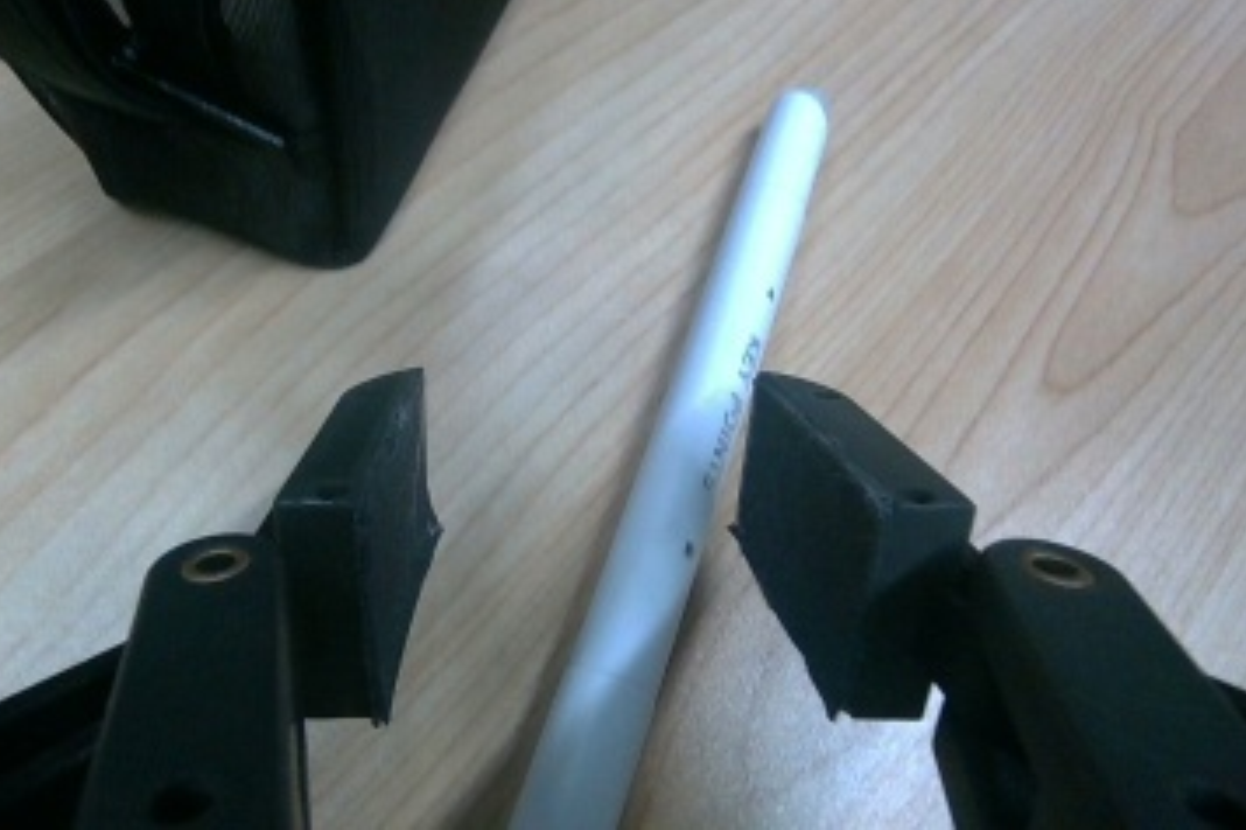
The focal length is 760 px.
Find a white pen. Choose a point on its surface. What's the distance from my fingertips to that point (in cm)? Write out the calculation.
Where the fingertips would meet: pixel (582, 460), depth ≈ 11.4 cm
White pen: pixel (575, 786), depth ≈ 9.5 cm
Forward = object depth - fingertip depth = 9.5 - 11.4 = -1.9 cm
Right of the fingertips ≈ -0.2 cm
Down from the fingertips ≈ 3.9 cm
Distance = sqrt(forward^2 + right^2 + down^2) = sqrt((-1.9)^2 + (-0.2)^2 + 3.9^2) = 4.3 cm
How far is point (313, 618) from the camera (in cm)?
7.3
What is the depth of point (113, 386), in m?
0.13
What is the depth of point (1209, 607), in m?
0.12
